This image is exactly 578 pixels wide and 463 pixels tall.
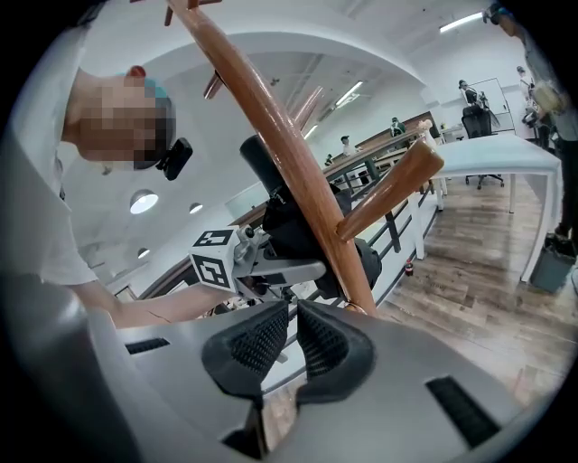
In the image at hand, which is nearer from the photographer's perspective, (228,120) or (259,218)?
(259,218)

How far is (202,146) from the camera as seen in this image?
3.548 m

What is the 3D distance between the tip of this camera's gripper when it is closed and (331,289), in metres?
0.088

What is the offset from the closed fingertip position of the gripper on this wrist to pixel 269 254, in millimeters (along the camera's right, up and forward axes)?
(-27, 18, 102)

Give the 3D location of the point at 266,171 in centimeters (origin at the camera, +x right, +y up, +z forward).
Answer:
(-3.0, 7.5, 15.9)

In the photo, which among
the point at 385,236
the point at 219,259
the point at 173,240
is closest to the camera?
the point at 219,259

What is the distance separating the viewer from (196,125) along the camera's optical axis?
2.646 metres

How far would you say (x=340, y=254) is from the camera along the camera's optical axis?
0.441ft

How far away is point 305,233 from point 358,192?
35.24 inches

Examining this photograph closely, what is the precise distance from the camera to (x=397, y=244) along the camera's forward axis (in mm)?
1094

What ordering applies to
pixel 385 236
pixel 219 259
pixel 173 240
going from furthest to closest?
pixel 173 240 → pixel 385 236 → pixel 219 259

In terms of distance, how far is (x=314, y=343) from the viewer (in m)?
0.081

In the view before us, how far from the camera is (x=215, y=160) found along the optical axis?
14.646ft

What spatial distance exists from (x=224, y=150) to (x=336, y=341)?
590.1 centimetres

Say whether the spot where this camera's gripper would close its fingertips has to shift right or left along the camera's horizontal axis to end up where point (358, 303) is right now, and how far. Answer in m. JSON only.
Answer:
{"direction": "right", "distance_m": 0.090}

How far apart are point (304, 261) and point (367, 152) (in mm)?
1118

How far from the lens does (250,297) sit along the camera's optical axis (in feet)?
0.709

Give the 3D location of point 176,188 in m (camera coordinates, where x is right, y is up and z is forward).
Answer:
(-4.321, 1.637, 4.094)

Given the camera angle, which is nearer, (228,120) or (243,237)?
(243,237)

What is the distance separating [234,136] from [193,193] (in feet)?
9.351

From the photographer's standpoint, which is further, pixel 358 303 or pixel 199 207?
pixel 199 207

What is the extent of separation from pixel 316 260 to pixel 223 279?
153 mm

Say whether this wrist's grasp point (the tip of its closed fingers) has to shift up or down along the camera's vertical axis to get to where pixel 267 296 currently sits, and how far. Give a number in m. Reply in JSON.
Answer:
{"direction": "down", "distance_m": 0.059}

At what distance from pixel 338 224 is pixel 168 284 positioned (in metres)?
0.802

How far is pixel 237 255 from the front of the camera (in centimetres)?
21.2

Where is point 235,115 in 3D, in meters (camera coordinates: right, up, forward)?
(-1.700, 3.544, 3.199)

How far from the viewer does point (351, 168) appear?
0.838 meters
